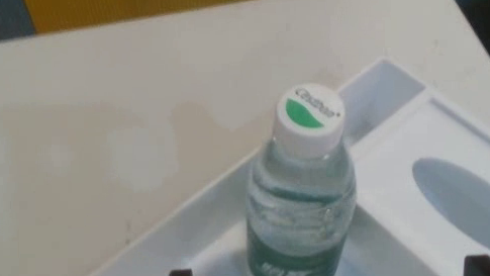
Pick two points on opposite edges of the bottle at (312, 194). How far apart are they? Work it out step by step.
True size ≈ 5.7 cm
Edge pixels: (247, 194), (355, 194)
Apparent size = 355 - 247 = 108 px
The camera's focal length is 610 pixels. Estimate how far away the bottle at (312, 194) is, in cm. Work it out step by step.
Depth = focal length × true size / apparent size = 610 × 5.7 / 108 = 32.2 cm
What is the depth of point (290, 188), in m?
0.31
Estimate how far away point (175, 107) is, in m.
0.53
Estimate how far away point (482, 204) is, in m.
0.38
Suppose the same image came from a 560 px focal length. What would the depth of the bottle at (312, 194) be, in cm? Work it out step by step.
Depth = focal length × true size / apparent size = 560 × 5.7 / 108 = 29.6 cm
